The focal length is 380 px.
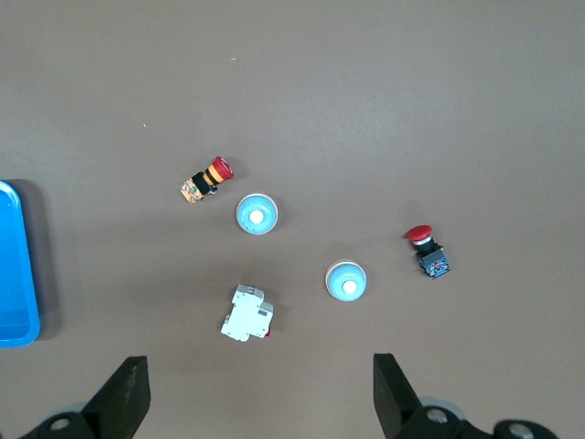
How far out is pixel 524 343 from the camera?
25.05 inches

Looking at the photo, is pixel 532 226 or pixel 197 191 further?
pixel 532 226

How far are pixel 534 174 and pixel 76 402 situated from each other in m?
0.838

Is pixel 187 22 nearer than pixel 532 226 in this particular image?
Yes

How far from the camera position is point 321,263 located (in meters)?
0.612

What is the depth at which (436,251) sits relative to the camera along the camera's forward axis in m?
0.583

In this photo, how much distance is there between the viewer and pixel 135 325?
2.036 feet

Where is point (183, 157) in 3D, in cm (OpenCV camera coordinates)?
(-16.8, -9.5, 58.4)

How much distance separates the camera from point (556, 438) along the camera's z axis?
95 millimetres

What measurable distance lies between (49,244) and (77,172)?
126 millimetres

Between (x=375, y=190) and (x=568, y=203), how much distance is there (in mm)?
307

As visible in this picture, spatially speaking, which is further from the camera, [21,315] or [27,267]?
[21,315]

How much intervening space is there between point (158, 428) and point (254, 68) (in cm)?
61.5

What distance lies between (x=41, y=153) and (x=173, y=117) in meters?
0.213

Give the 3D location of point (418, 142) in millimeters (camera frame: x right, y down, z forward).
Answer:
(192, -117, 587)

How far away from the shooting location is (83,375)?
2.070 ft

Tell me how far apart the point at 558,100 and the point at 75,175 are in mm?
747

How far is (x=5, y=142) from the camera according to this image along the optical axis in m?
0.575

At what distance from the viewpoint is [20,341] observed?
587 mm

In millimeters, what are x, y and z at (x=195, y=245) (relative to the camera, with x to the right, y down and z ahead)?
(-154, 42, 604)

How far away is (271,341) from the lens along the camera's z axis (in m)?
0.629
